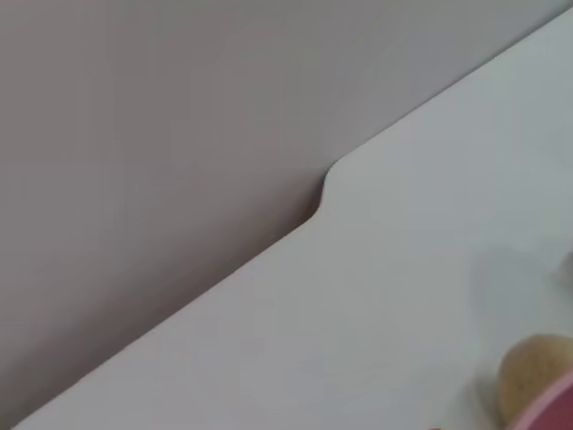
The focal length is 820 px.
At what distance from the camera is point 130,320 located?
45.6 cm

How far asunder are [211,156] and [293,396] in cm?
13.1

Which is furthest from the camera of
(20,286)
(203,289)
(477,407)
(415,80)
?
(415,80)

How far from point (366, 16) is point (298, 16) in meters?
0.071

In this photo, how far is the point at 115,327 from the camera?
44.7cm

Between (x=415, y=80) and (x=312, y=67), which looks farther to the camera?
(x=415, y=80)

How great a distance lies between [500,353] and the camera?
0.456 m

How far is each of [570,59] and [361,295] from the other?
34.7 cm

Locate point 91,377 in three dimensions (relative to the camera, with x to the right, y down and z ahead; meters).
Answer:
(-0.097, 0.081, 0.405)

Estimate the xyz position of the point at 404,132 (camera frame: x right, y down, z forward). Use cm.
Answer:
(8.3, -5.9, 59.7)

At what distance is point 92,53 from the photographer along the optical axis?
0.325m

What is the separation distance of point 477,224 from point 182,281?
19.2cm

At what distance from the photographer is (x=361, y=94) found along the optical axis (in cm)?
53.4

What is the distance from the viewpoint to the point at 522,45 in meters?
0.711

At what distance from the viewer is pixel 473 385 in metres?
0.436

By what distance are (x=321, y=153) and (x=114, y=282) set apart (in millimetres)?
174

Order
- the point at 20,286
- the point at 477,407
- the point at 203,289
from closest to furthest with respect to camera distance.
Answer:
1. the point at 20,286
2. the point at 477,407
3. the point at 203,289

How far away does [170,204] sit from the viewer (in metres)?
0.427

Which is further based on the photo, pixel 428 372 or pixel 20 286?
pixel 428 372

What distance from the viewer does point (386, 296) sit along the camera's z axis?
0.475 metres

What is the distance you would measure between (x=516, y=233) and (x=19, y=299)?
31.2 centimetres

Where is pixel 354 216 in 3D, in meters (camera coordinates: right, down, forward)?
(0.042, 0.001, 0.523)
